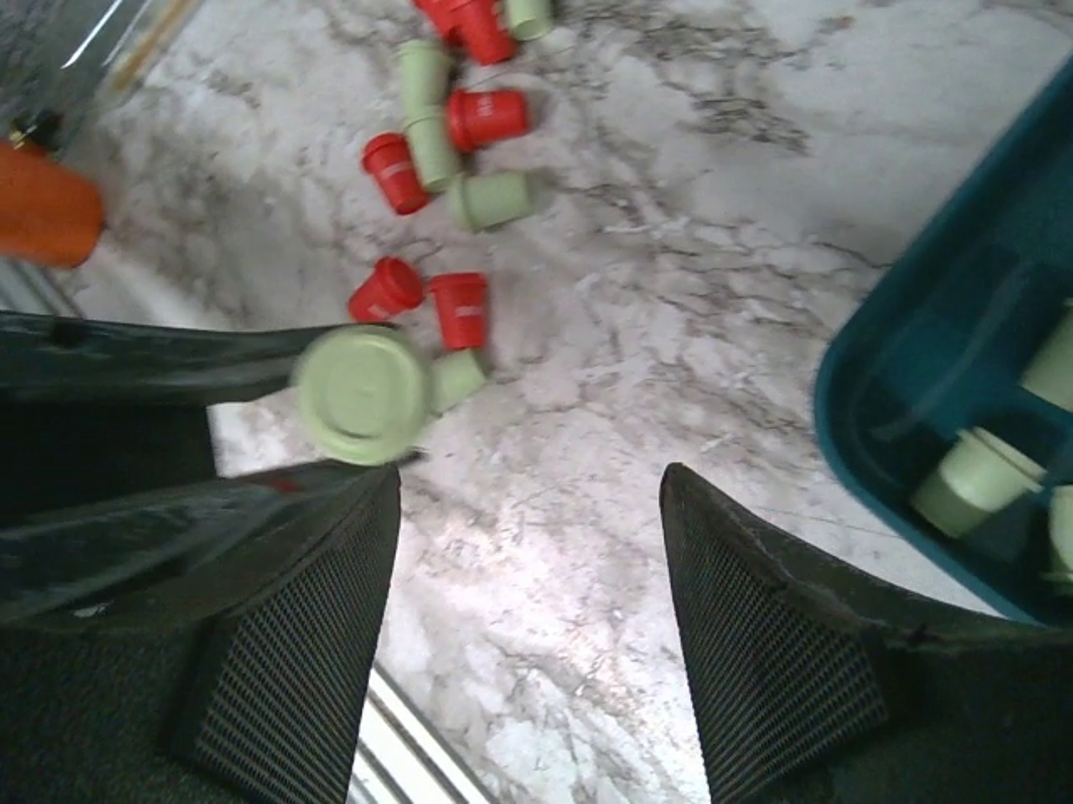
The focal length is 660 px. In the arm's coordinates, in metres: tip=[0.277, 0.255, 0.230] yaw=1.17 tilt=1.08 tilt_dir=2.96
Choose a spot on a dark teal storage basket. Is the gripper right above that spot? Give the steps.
Dark teal storage basket: pixel (926, 367)
Where the gripper would land: (687, 501)
Error right in the image: about 0.114 m
Error up in the image: about 0.059 m
Image right, in the arm's axes = (cos(yaw), sin(yaw)) = (cos(1.17), sin(1.17)) = (0.390, 0.921)
Image up, in the arm's axes = (-sin(yaw), cos(yaw)) = (-0.921, 0.390)
Move = error right * image right + error up * image up = 0.114 * (0.390, 0.921) + 0.059 * (-0.921, 0.390) = (-0.010, 0.128) m
Goal = tip + move = (0.277, 0.255) + (-0.010, 0.128) = (0.267, 0.383) m
Distance to move = sqrt((-0.010)^2 + 0.128^2) = 0.128 m
Lined up (within 0.02 m)? 0.128 >= 0.02, so no
